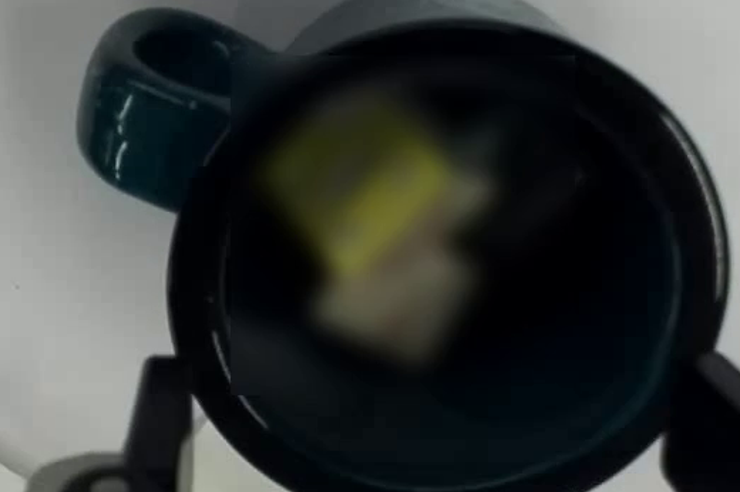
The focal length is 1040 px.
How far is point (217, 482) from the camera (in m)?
0.32
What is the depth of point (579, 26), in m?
0.26
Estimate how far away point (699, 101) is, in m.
0.27
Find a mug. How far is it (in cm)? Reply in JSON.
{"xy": [456, 447], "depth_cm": 22.1}
